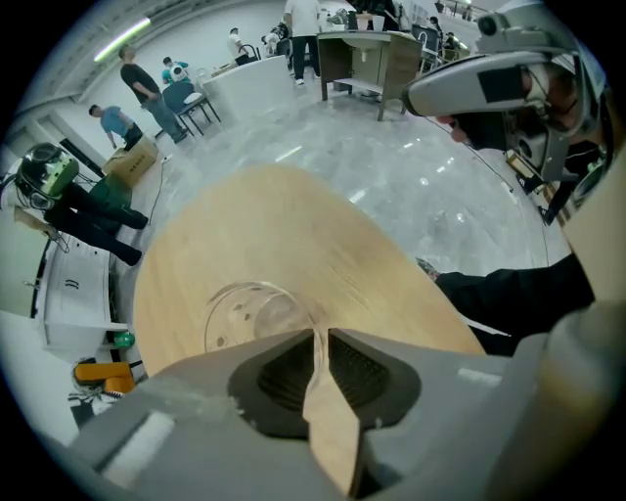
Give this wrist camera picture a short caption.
Gripper over a wooden tabletop in a busy workshop
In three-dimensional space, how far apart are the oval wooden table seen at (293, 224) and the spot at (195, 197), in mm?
1162
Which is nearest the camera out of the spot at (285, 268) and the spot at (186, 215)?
spot at (285, 268)
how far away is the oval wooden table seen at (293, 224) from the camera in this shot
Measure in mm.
188
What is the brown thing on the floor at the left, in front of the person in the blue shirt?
A cardboard box
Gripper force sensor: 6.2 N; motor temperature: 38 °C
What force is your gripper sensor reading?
My gripper force sensor reads 6.2 N.
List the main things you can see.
Gripper jaws, wooden tabletop, clear round object, people, desk, chair, cardboard box, shiny floor
